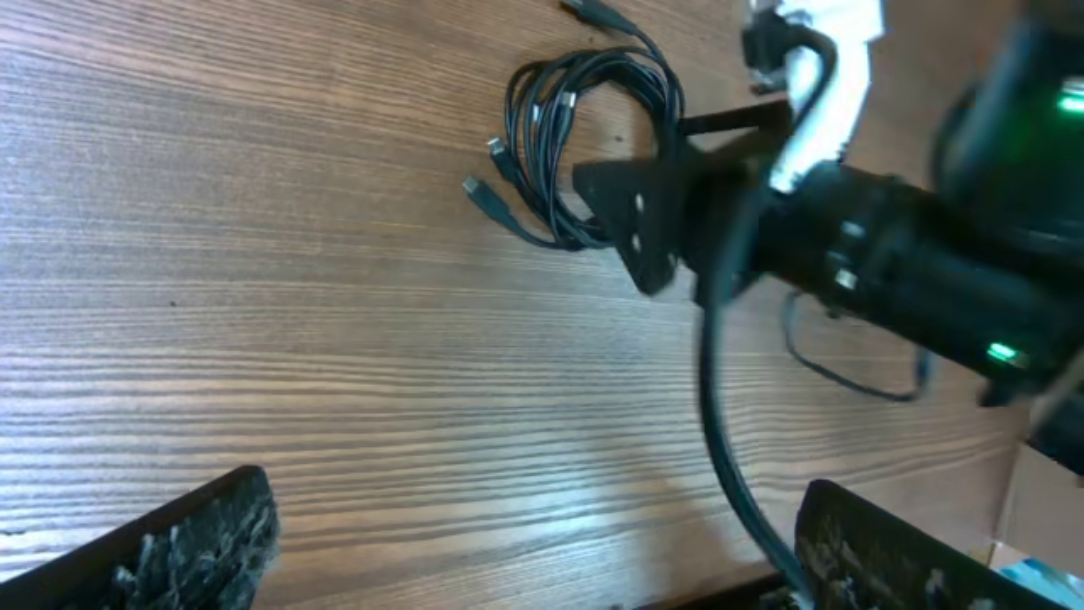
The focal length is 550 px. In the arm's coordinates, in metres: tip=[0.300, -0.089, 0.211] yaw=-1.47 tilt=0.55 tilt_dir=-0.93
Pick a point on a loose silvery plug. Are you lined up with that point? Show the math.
Loose silvery plug: at (480, 192)
Where the gripper would land: (342, 297)
Gap right in the image ≈ 0.079 m
Gap up in the image ≈ 0.056 m
Image right, in the arm's axes = (cos(yaw), sin(yaw)) = (cos(-1.47), sin(-1.47)) = (0.101, -0.995)
Image up, in the arm's axes = (-sin(yaw), cos(yaw)) = (0.995, 0.101)
Move = gap right × image right + gap up × image up = 0.079 × (0.101, -0.995) + 0.056 × (0.995, 0.101) = (0.064, -0.073) m
New position = tip + move = (0.300, -0.089) + (0.064, -0.073) = (0.364, -0.162) m
Length of the move = √(0.064² + (-0.073)²) = 0.097 m
Lined up (within 0.02 m)? 0.097 ≥ 0.02, so no
